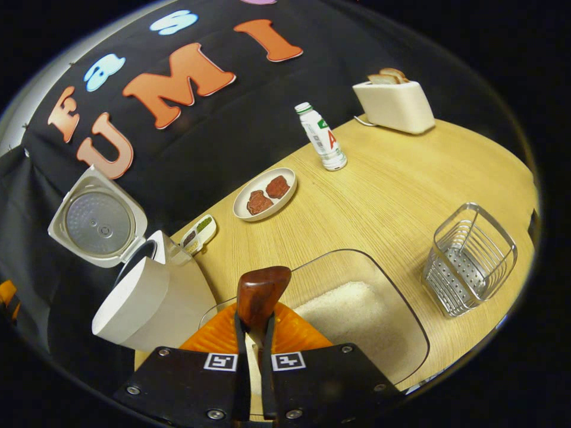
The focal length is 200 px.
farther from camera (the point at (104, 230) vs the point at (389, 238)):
point at (104, 230)
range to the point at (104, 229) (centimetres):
29.6
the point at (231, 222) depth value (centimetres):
53.6
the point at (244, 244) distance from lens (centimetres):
42.4
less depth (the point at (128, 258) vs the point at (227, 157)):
point at (128, 258)
